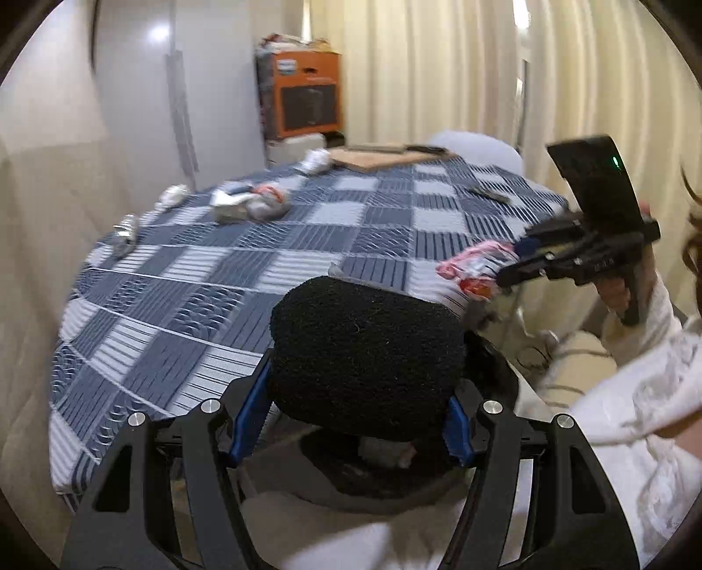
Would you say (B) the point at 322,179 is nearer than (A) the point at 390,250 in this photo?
No

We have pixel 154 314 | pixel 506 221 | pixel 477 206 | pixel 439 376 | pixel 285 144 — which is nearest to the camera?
pixel 439 376

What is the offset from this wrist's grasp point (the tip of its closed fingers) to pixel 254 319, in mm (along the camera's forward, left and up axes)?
(102, 85, 5)

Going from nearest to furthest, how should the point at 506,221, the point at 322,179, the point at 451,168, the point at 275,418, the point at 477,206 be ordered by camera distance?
the point at 275,418, the point at 506,221, the point at 477,206, the point at 322,179, the point at 451,168

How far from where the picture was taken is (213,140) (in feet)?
4.37

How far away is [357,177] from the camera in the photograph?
1.788ft

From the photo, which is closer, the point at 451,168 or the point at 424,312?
the point at 424,312

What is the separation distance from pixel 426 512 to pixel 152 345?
0.40m

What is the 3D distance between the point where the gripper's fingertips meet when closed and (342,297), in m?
0.04

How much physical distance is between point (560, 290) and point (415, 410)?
4.057ft

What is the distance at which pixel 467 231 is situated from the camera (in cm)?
34.9

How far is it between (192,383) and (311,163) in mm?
508

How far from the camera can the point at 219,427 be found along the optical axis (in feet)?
0.23

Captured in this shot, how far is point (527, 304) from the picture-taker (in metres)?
1.08

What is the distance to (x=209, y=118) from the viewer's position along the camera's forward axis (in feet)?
4.05

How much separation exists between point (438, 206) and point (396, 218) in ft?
0.30

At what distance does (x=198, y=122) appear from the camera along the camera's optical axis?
1.21 meters

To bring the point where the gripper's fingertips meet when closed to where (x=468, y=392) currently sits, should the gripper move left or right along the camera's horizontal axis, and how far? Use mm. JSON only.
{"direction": "right", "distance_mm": 45}

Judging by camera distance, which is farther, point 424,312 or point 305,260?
point 305,260

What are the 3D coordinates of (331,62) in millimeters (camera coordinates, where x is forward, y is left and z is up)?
(1215, 108, 1370)

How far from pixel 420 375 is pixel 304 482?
33.5cm

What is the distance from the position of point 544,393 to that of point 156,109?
2140 mm

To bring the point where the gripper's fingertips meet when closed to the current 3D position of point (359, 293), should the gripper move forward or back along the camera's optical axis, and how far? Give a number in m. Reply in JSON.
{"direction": "back", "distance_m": 0.026}

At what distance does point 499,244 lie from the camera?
22.5cm

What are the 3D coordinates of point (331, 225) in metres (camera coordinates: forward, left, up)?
(0.369, 0.025, 0.086)

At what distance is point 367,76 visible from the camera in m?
1.21

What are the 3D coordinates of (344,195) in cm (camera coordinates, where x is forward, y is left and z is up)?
(46.1, 0.8, 16.2)
